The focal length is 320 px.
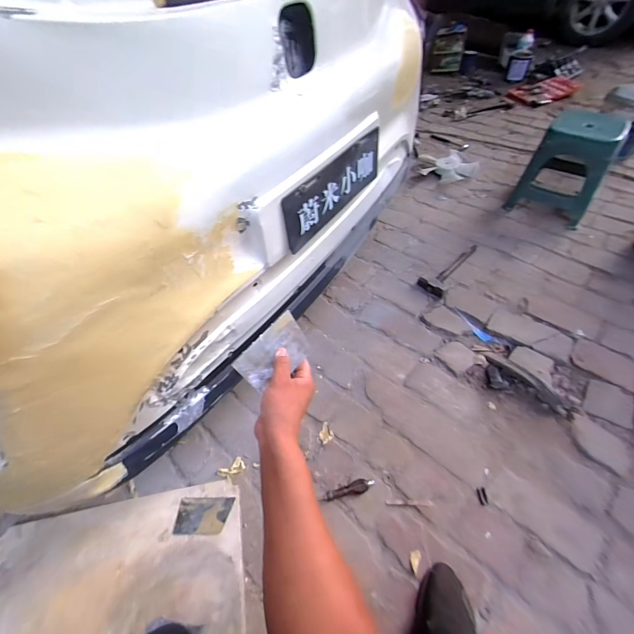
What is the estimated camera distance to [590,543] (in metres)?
0.726

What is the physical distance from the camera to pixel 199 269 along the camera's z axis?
0.493 meters

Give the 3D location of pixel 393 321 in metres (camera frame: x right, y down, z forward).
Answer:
(0.267, 0.015, 1.122)

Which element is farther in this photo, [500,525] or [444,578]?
[500,525]

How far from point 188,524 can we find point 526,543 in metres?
0.781

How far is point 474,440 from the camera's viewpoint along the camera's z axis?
886 mm

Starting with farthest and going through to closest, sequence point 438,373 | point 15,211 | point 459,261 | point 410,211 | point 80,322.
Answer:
point 410,211, point 459,261, point 438,373, point 80,322, point 15,211

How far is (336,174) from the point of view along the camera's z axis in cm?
65.3

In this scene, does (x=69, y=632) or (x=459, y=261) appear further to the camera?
(x=459, y=261)

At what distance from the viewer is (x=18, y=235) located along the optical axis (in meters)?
0.335

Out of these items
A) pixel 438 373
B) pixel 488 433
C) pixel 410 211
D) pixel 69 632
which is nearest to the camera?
pixel 69 632

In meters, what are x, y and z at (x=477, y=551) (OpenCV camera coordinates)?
(0.360, 0.525, 0.722)

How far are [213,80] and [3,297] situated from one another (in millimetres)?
353

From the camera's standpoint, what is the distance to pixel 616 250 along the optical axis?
1250mm

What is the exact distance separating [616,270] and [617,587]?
1.077 m

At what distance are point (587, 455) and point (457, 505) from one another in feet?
1.298

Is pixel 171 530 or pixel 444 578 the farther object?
pixel 171 530

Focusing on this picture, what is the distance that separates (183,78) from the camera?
384mm

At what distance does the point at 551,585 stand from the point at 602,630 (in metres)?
0.095

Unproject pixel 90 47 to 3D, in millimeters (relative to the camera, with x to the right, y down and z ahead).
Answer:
(-229, -272, 326)

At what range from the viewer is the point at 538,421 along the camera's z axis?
2.997 ft

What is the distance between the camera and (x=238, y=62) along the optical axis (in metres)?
0.433

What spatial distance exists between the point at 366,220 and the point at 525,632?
3.251ft
